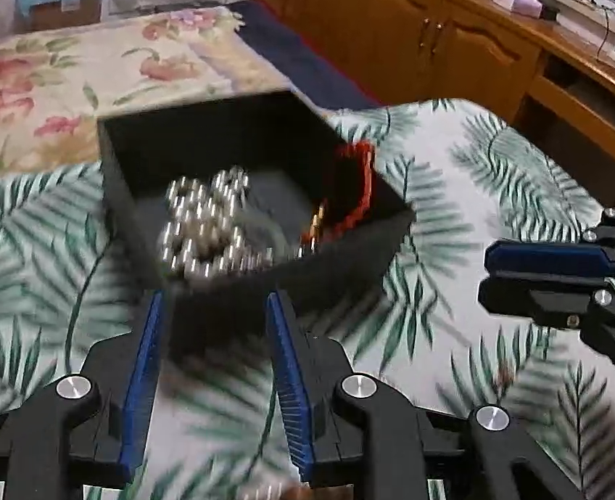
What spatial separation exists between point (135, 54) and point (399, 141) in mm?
901

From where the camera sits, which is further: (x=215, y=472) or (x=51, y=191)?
(x=51, y=191)

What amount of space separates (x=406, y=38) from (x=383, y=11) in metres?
0.15

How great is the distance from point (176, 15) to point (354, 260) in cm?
125.5

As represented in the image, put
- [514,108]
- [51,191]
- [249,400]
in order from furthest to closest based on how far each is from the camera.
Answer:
[514,108] → [51,191] → [249,400]

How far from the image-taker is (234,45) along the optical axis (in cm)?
112.3

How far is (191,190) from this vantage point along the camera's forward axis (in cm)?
26.4

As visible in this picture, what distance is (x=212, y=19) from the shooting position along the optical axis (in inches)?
47.56

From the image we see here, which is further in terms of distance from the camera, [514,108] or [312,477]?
[514,108]

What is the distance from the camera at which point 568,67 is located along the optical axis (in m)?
1.12

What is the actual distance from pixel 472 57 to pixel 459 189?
1156mm

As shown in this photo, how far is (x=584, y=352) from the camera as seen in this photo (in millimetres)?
255

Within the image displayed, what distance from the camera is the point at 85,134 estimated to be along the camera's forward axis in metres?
0.70

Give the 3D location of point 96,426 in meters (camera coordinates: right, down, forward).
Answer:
(-0.036, 0.033, 0.070)

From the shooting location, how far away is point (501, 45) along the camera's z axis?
1.18 m

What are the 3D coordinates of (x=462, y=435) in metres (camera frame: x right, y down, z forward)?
(0.031, 0.036, 0.078)

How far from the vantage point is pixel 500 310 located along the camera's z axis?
0.532 ft

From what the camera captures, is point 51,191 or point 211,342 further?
point 51,191

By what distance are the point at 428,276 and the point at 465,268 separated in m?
0.03

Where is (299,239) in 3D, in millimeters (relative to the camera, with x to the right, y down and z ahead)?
(-5, -6, 264)

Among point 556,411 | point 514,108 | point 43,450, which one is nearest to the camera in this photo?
point 43,450

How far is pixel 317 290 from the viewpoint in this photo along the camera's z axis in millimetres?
216
